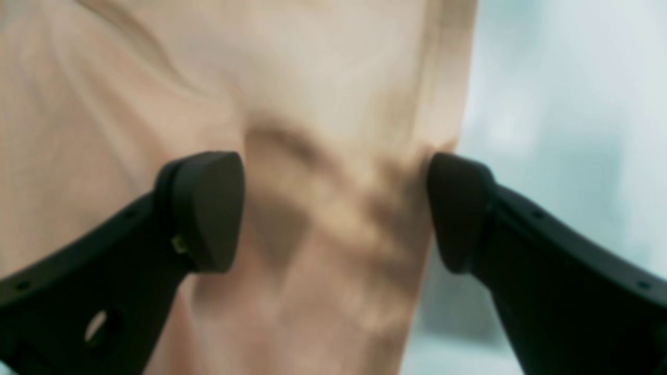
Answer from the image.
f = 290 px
**Depth to the surface at x=539, y=46, please. Answer in cm.**
12.9

**How far from the camera would you say the surface at x=657, y=17 is, in cm?**
12.2

**How much is the distance from the surface at x=612, y=188 to the surface at x=539, y=46, in cm?**
7.1

**please estimate depth for the surface at x=590, y=78
Answer in cm.**
12.5

**camera to the surface at x=612, y=188 distance pls
Answer in cm.**
12.3

**camera to the surface at x=544, y=153 distance pls
Answer in cm.**
12.7

**In this picture, how far from the camera is the surface at x=624, y=132, in cm?**
12.3

